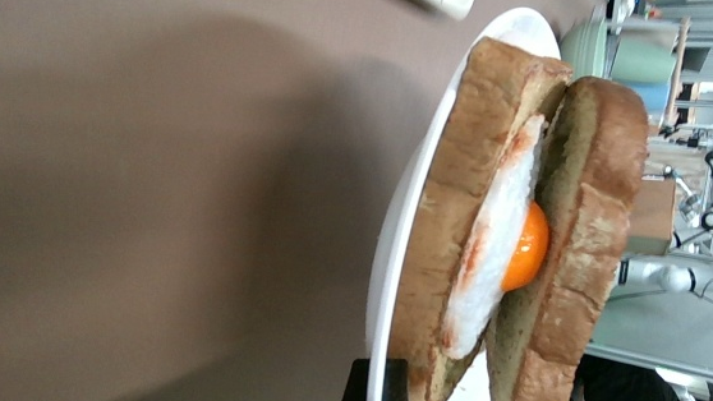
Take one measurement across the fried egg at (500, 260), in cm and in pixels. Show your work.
Real span ≈ 7.2 cm
Endpoints: (464, 357), (540, 156)
Apparent span = √((540 − 464)² + (357 − 156)²) = 215 px
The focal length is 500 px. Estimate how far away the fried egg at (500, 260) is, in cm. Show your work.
Distance from the camera = focal length × real span / apparent span = 500 × 7.2 / 215 = 16.7 cm
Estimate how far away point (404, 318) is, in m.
0.145
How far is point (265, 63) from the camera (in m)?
0.173
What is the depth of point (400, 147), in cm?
28.0
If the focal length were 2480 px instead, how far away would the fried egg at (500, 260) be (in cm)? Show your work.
Distance from the camera = focal length × real span / apparent span = 2480 × 7.2 / 215 = 83.1 cm
